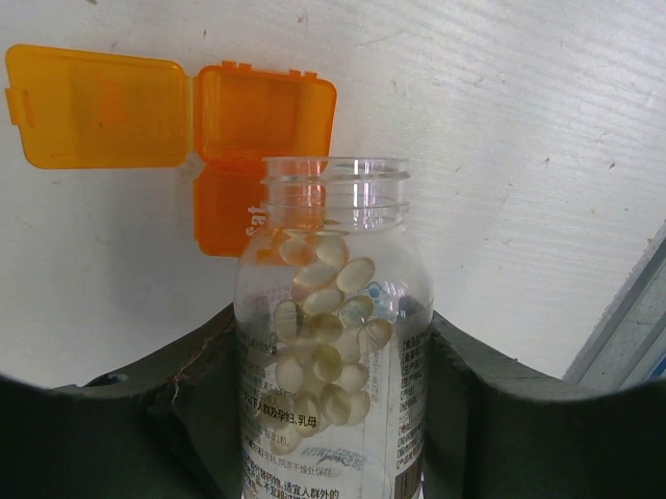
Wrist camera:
Is the surface at (67, 45) at a shallower depth than the surface at (36, 56)?
1. No
2. Yes
1

Taking depth into account, what's the distance between the surface at (424, 71) and the surface at (67, 45)?
1. 16.1 cm
2. 11.1 cm
2

Work out how far the surface at (138, 175) is from the surface at (310, 381).
1. 32.2 cm
2. 17.6 cm
3. 58.9 cm
4. 9.6 cm
4

how far away is the surface at (310, 381) from the camera in this shot
1. 6.4 cm
2. 9.3 cm
2

How far apart, point to point, are the surface at (36, 56) and the surface at (292, 448)?
1. 2.7 cm
2. 10.6 cm
3. 4.2 cm
4. 6.7 cm
2

Tell me the distance from the viewpoint to the surface at (138, 175).
1. 14.0 cm
2. 24.9 cm
1

Quick one: depth of the surface at (572, 269)?
1. 18.4 cm
2. 10.9 cm
3. 6.4 cm
1

The surface at (424, 71) vs the surface at (292, 448): is the first one farther from the camera?
1. Yes
2. No
1

